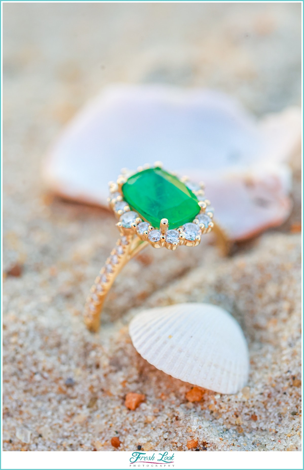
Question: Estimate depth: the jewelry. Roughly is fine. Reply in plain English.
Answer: It's roughly 7 cm from the lens.

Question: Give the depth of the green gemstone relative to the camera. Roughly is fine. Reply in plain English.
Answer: The depth is 7 cm.

